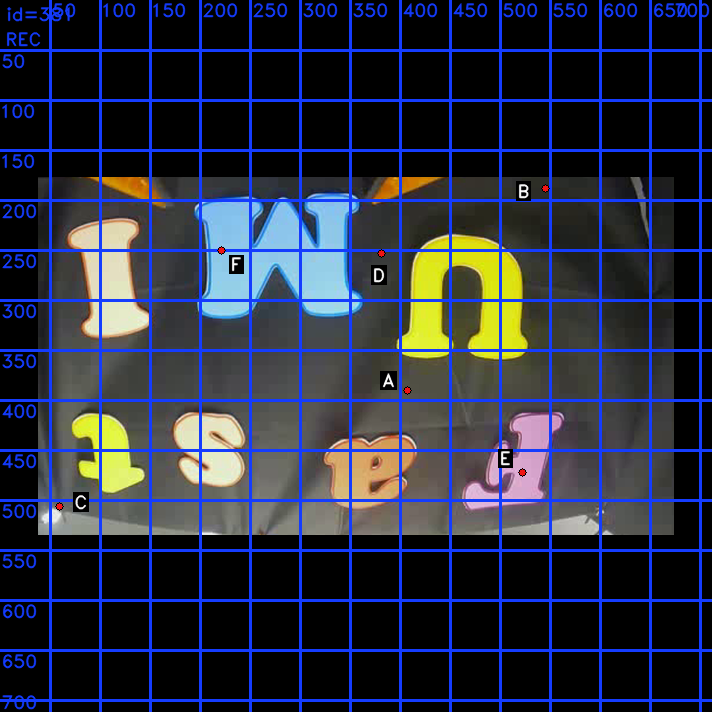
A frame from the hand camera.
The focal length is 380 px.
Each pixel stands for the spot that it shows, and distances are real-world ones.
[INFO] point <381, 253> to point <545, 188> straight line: 503 millimetres.
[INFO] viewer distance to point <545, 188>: 808 millimetres.
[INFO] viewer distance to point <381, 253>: 797 millimetres.
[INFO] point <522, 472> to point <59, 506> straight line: 1463 millimetres.
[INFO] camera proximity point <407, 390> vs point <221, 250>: Point <221, 250>.
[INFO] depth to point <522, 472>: 1056 millimetres.
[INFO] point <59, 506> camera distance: 870 millimetres.
